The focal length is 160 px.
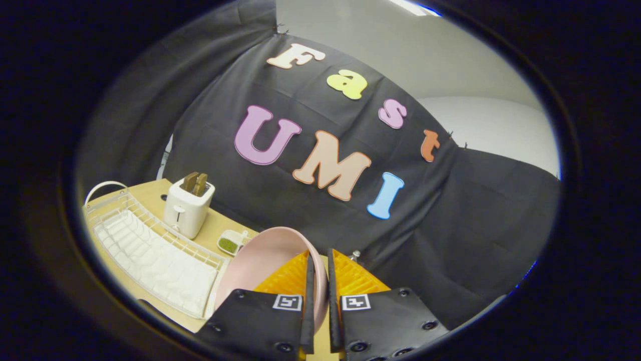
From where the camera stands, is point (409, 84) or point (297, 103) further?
point (409, 84)

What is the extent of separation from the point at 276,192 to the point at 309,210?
0.206 meters

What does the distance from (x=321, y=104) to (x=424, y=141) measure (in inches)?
30.44

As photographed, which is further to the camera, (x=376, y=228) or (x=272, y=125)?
(x=376, y=228)

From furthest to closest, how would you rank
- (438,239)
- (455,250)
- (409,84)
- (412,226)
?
(409,84)
(412,226)
(438,239)
(455,250)

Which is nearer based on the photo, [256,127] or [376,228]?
[256,127]

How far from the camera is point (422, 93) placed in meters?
2.018

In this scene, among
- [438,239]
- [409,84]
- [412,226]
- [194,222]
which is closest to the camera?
[194,222]

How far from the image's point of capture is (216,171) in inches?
28.90

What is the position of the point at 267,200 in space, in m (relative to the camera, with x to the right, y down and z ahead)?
(-0.298, 0.080, 0.816)

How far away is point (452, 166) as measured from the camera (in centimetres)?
101.0

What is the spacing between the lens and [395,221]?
942mm

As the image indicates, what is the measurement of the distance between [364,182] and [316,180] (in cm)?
27.8

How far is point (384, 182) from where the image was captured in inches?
36.83

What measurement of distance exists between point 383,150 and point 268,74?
896 mm

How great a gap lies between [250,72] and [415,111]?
118.1cm

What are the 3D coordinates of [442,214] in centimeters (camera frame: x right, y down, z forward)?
(80.7, 21.5, 89.9)

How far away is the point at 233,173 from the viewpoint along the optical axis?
75.9 centimetres

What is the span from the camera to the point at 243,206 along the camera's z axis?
787 mm

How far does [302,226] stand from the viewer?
2.833 feet

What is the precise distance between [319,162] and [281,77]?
0.665m

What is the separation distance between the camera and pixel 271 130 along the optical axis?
787 millimetres

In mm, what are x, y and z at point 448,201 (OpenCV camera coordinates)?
(873, 120, 908)
